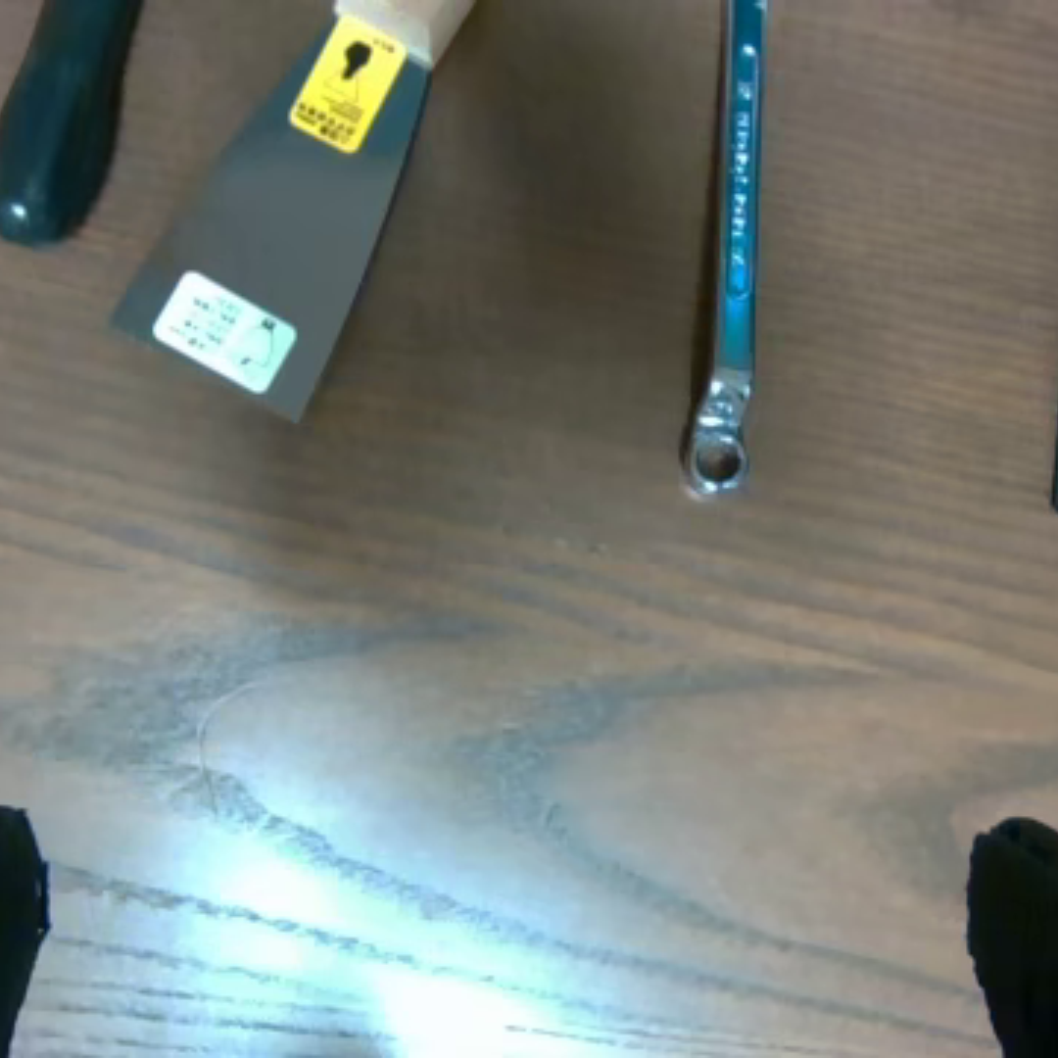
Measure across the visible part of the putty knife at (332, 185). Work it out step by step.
Physical span ≈ 4.0 cm
Endpoints: (236, 137), (386, 212)
Apparent span = sqrt((386 - 236)^2 + (212 - 137)^2) = 168 px
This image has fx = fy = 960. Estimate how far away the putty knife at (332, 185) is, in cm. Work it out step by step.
Distance = focal length * physical span / apparent span = 960 * 4.0 / 168 = 22.9 cm
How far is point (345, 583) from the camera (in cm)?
23.5
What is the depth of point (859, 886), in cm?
24.7
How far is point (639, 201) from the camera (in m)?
0.246
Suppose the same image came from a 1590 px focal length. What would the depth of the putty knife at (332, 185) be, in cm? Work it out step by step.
Distance = focal length * physical span / apparent span = 1590 * 4.0 / 168 = 37.9 cm
